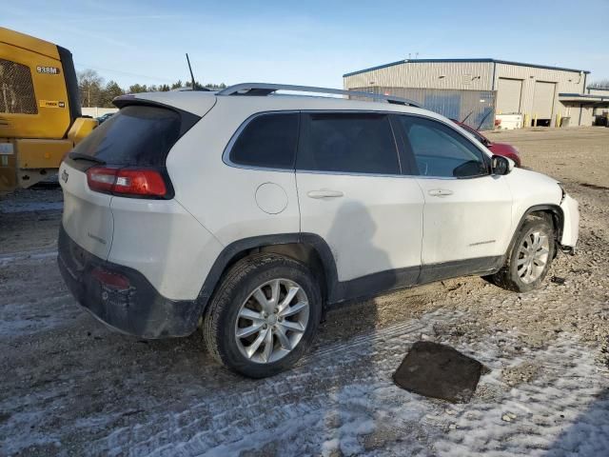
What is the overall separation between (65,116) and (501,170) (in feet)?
20.9

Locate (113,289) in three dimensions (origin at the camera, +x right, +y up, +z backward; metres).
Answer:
(-1.11, -0.36, -2.85)

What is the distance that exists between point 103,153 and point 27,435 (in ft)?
5.53

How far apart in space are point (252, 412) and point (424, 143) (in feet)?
8.30

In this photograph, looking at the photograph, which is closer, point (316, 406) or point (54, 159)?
point (316, 406)

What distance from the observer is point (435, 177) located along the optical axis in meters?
4.01

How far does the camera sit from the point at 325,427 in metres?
2.82

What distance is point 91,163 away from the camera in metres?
3.10

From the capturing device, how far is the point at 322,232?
3305 mm

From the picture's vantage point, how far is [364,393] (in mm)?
3164

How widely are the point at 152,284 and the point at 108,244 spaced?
14.1 inches

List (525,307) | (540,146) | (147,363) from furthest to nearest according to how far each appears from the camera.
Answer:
1. (540,146)
2. (525,307)
3. (147,363)

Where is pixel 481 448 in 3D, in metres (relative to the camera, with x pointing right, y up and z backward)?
(0.98, -1.21, -2.69)

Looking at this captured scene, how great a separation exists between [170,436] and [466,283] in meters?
3.64

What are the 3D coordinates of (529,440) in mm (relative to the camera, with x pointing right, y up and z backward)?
(1276, -1201, -2764)

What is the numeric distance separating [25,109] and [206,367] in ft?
18.5

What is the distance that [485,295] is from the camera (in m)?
4.95

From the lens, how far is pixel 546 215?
16.6ft

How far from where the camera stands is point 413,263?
3.91 meters

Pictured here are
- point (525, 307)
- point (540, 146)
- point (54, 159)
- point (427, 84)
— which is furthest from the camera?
point (427, 84)

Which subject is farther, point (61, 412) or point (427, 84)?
point (427, 84)

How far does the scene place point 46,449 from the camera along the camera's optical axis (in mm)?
2566

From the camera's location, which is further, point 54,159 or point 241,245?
point 54,159
